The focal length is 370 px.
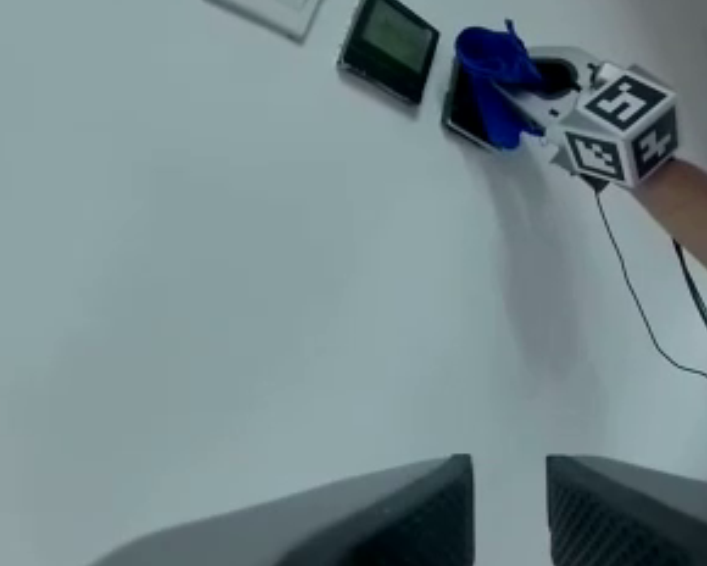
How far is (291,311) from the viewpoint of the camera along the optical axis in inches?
11.98

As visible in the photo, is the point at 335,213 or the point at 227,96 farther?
the point at 335,213

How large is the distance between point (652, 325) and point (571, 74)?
2.230 feet

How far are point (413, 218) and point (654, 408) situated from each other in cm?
89.5

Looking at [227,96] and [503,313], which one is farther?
[503,313]

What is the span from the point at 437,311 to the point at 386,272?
0.074 metres

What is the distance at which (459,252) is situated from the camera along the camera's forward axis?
38.1cm

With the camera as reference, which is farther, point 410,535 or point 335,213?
point 335,213

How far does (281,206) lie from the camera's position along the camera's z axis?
296 millimetres

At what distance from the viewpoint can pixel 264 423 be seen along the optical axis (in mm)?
297

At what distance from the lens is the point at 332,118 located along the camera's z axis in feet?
1.008

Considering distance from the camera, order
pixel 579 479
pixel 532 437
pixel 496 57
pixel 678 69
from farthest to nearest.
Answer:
pixel 678 69 > pixel 532 437 > pixel 496 57 > pixel 579 479

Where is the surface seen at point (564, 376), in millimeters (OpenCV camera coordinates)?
(313, 151, 491)

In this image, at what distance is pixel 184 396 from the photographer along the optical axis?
10.63 inches

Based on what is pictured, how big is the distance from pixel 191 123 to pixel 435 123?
0.733ft

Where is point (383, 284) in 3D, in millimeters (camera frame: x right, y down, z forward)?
(27, 1, 342)

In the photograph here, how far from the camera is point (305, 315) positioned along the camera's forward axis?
310mm

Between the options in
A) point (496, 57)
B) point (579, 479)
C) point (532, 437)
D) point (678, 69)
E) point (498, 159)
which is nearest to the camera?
point (579, 479)

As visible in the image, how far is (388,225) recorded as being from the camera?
13.41 inches

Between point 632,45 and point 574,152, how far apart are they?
0.642 meters

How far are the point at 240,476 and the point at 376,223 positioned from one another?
237 millimetres

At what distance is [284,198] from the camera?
0.296 m

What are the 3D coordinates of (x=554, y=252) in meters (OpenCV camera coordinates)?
(0.277, -0.044, 0.461)
